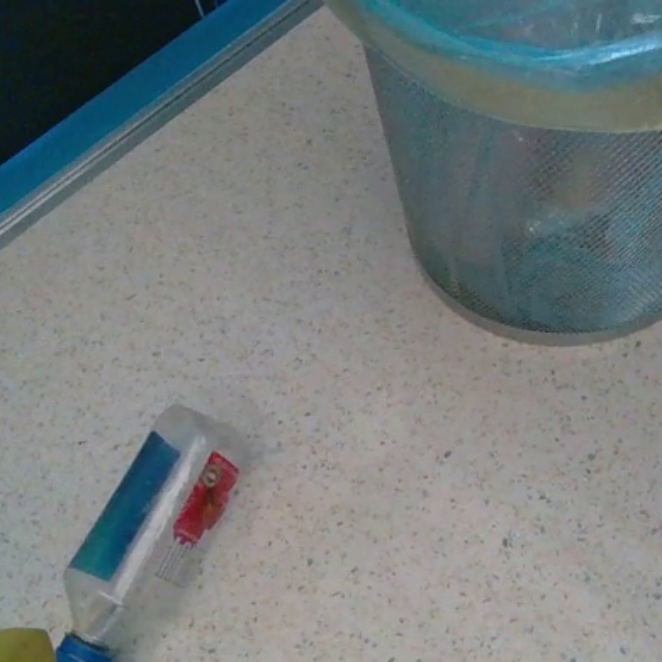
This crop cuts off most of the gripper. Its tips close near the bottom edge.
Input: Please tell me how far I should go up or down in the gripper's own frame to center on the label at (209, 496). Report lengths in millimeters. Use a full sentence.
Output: The TCP, moving up or down in the gripper frame to center on the label at (209, 496), needs to go 137mm down.
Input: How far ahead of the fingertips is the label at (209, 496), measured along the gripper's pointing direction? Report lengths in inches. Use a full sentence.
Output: Ignoring sideways offset, the label at (209, 496) is ahead of the fingertips along the approach axis by 10in.
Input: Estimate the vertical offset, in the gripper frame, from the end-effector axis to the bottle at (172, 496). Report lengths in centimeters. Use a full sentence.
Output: The up/down move of the end effector in its own frame that lines it up with the bottle at (172, 496) is 13cm down.
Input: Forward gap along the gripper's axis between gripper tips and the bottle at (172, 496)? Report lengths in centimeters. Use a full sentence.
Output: Counting only the direction the gripper points, the bottle at (172, 496) is ahead of the jaw tips by 24cm.
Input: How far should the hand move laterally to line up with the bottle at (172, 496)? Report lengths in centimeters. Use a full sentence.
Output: I need to move sideways to line up with the bottle at (172, 496), and the move is 11cm to the left.
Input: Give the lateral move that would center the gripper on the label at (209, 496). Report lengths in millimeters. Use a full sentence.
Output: Relative to the jaws, the side-to-side position of the label at (209, 496) is 95mm to the left.
